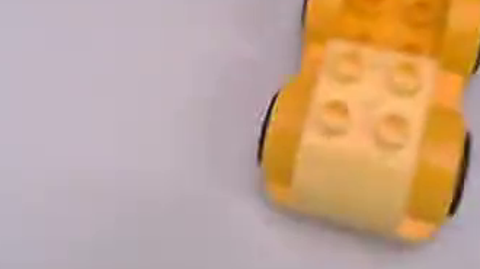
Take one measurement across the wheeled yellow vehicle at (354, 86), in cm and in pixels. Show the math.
Physical size: about 5.2 cm
Edges: (296, 76), (460, 105)
Size in the image = sqrt((460 - 296)^2 + (105 - 76)^2) = 167 px
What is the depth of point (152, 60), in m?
0.217
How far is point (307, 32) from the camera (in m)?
0.187
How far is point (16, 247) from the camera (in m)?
0.195
